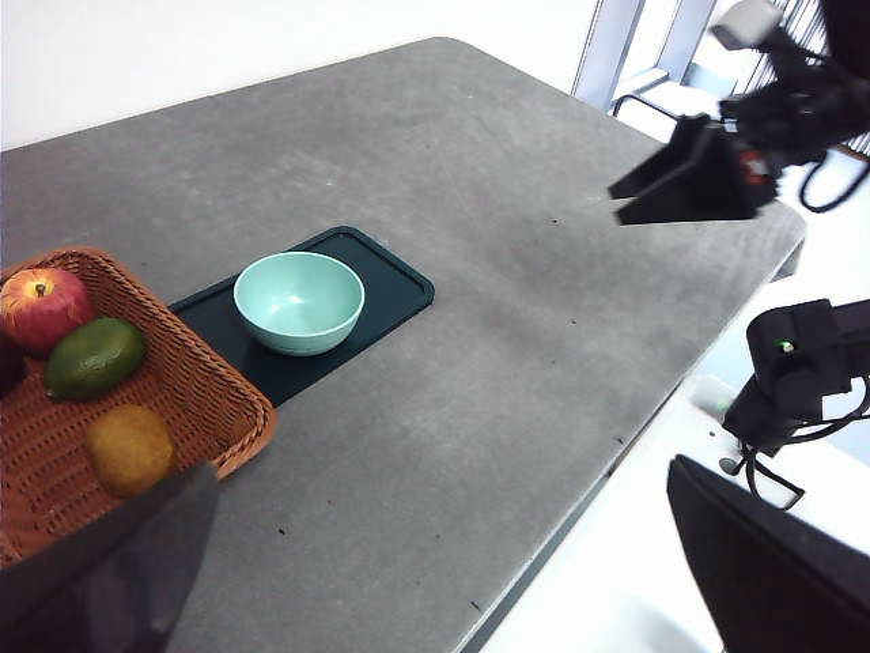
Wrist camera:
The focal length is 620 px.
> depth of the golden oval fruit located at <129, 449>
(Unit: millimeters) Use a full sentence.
Seen from the camera, the golden oval fruit located at <129, 449> lies at a depth of 447mm.
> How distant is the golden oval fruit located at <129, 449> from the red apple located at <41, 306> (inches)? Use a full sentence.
distance from the red apple located at <41, 306> to the golden oval fruit located at <129, 449> is roughly 6.1in
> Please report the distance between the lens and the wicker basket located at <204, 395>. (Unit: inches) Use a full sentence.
The camera sees the wicker basket located at <204, 395> at a depth of 20.2in.
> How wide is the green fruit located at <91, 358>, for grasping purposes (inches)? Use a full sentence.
The width across the green fruit located at <91, 358> works out to 2.2in.
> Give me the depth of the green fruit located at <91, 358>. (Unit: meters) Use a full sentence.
The green fruit located at <91, 358> has a depth from the camera of 0.496m.
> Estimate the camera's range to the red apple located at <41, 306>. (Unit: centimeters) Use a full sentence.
Measured from the camera, the red apple located at <41, 306> is 50.1cm away.
